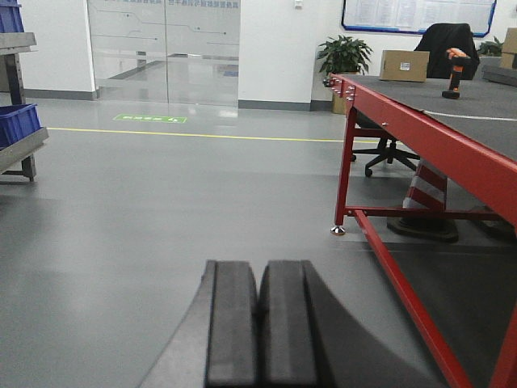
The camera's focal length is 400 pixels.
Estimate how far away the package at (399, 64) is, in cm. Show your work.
Real span ~ 24.0 cm
Opposite edges: (381, 64), (426, 66)
Span in the image = sqrt((426 - 381)**2 + (66 - 64)**2) = 45 px
Depth = focal length * real span / span in the image = 400 * 24.0 / 45 = 213.3 cm
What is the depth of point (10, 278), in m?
1.63
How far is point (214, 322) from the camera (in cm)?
9.0
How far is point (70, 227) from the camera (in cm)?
203.9
